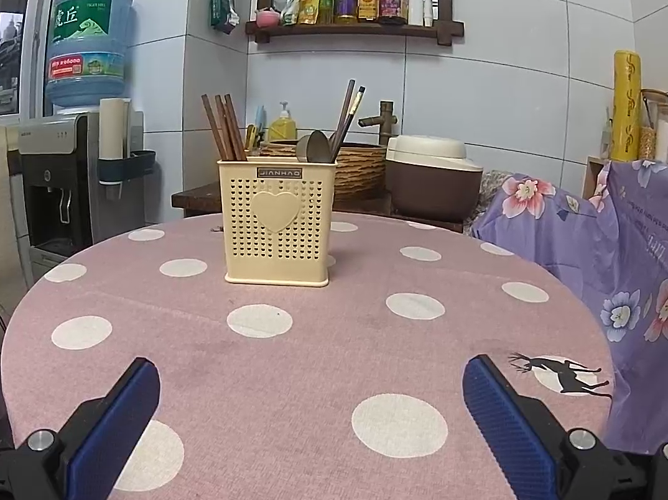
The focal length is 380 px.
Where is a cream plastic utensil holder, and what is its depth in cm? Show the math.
Position in the image: (274, 201)
Opposite edges: (223, 218), (330, 223)
Size in pixels = sqrt((330 - 223)^2 + (223 - 218)^2) = 107 px
Physical size: about 13.1 cm
Depth = focal length * physical size / size in pixels = 380 * 13.1 / 107 = 46.5 cm
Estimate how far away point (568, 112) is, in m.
1.043
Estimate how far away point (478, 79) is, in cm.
111.6
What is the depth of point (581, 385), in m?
0.274
